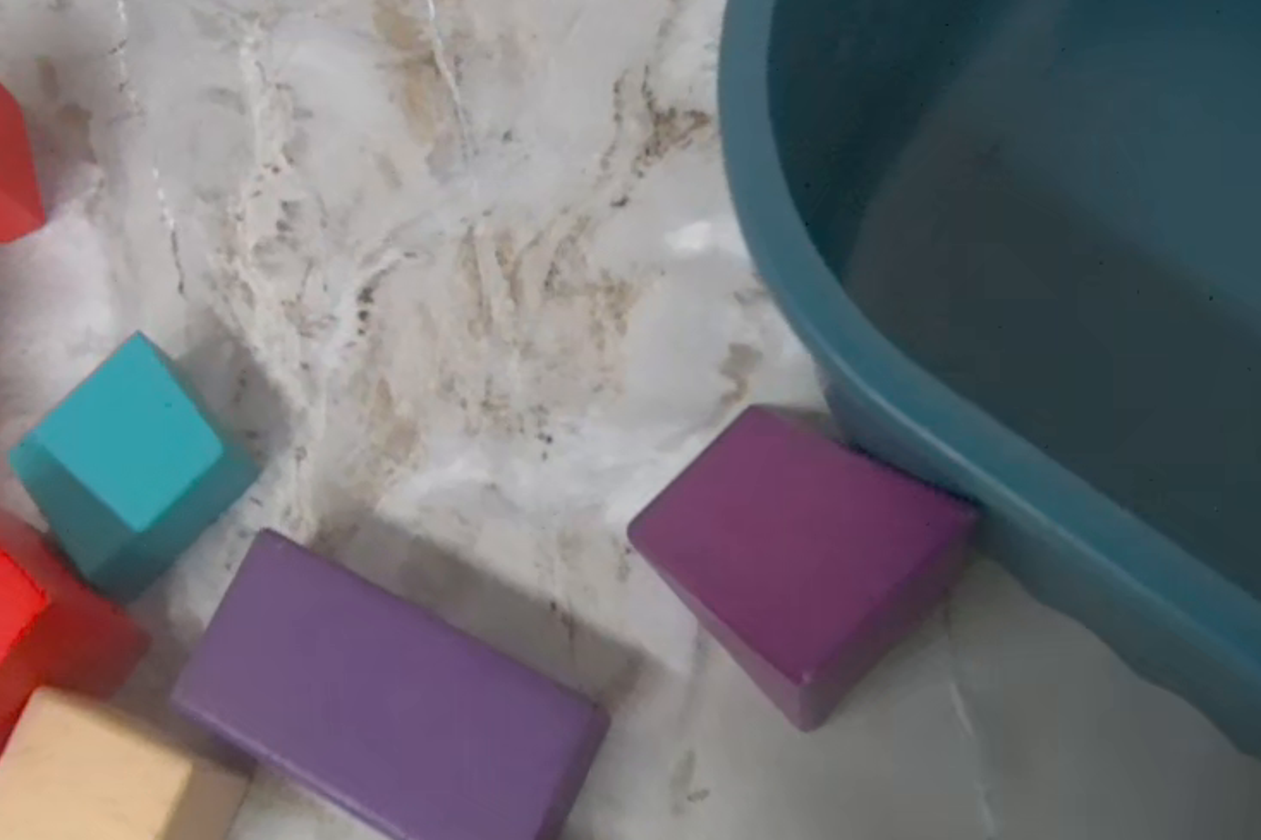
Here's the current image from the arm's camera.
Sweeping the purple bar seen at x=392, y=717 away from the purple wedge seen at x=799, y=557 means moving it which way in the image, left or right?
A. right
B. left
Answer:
B
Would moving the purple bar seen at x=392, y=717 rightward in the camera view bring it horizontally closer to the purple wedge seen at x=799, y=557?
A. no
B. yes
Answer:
B
